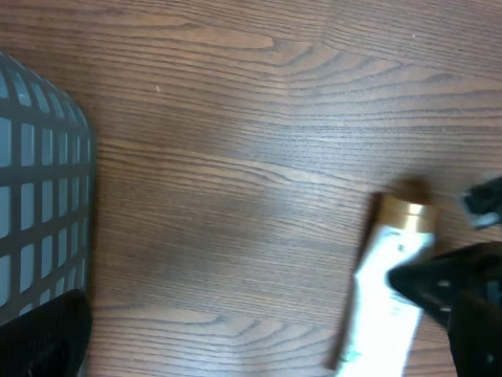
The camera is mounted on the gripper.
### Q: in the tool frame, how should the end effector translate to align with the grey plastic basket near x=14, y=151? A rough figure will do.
5 inches to the left, then 0 inches up.

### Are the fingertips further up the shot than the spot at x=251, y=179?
No.

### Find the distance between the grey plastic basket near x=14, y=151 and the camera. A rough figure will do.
7 inches.

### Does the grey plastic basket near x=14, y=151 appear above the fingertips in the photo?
Yes.

